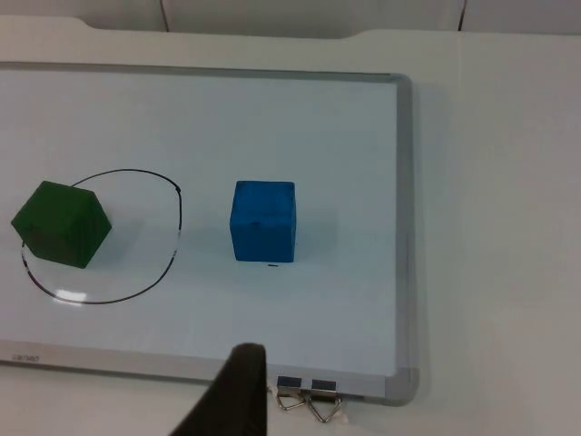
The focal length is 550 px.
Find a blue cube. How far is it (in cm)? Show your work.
Location: (263, 217)
Opposite edges: (262, 182), (262, 261)
Apparent size = 261 - 182 = 79 px
Real size ≈ 6.6 cm
Depth = focal length * real size / apparent size = 550 * 6.6 / 79 = 45.9 cm
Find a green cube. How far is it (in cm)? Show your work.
Location: (64, 224)
Opposite edges: (39, 257), (85, 189)
Apparent size = sqrt((85 - 39)^2 + (257 - 189)^2) = 82 px
Real size ≈ 7.0 cm
Depth = focal length * real size / apparent size = 550 * 7.0 / 82 = 47.0 cm
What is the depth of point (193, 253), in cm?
47.5
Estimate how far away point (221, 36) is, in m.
0.709
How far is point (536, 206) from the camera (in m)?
0.492
